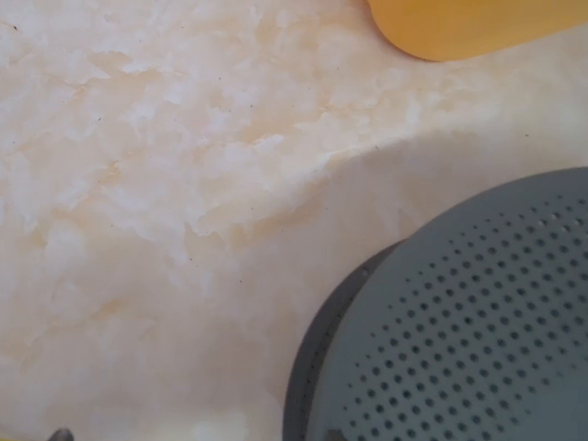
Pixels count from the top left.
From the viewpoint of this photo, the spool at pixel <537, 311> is 5.4 in away.
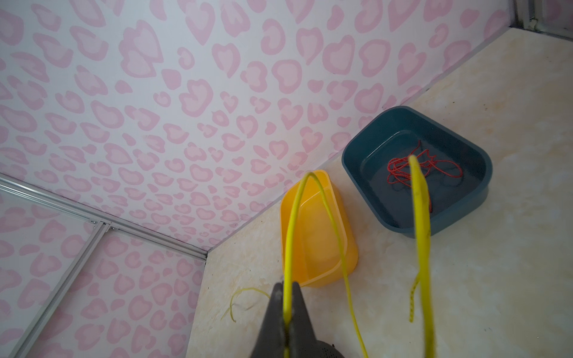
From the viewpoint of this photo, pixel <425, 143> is 15.6 in away.
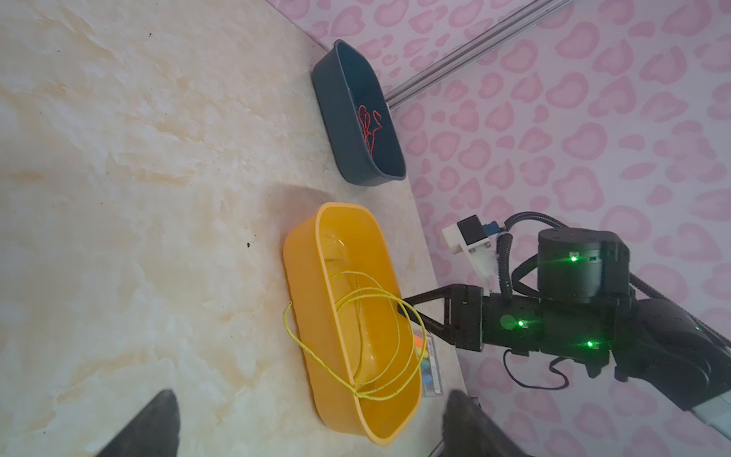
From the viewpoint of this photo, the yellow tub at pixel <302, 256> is 14.4 in away.
